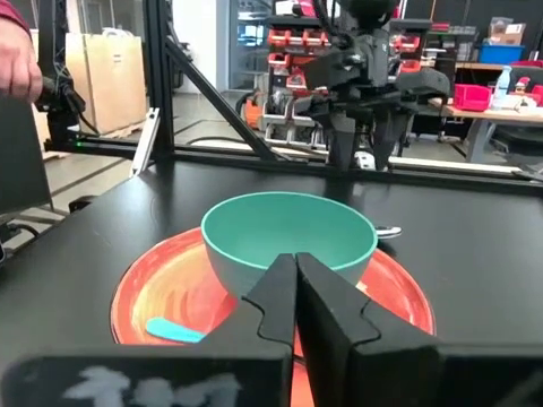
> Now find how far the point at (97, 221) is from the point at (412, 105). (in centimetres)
41.5 centimetres.
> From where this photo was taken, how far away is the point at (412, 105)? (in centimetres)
42.6 centimetres.
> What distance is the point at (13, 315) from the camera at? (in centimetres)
30.8 centimetres.
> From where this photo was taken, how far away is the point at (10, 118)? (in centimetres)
215.4 centimetres.
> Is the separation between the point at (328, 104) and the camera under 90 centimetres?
Yes.
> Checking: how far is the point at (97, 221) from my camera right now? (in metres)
0.477 metres.
